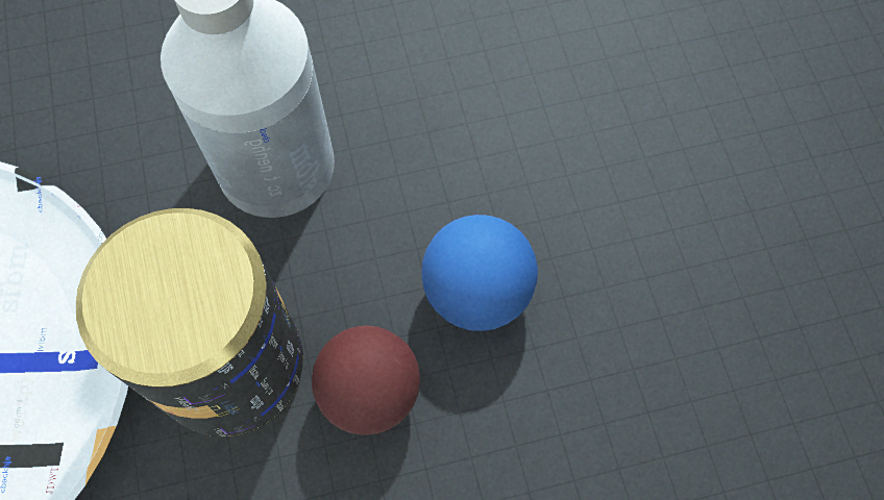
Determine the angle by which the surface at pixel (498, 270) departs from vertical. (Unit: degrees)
66
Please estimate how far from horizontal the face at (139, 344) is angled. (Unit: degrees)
0
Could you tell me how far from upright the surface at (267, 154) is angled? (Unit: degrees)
0
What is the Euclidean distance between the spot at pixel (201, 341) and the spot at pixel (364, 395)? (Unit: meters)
0.085
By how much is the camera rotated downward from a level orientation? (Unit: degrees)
68
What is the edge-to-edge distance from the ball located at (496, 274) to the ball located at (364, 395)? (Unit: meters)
0.022
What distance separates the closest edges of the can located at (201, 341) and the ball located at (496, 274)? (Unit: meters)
0.065
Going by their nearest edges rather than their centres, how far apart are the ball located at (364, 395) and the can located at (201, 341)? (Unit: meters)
0.010
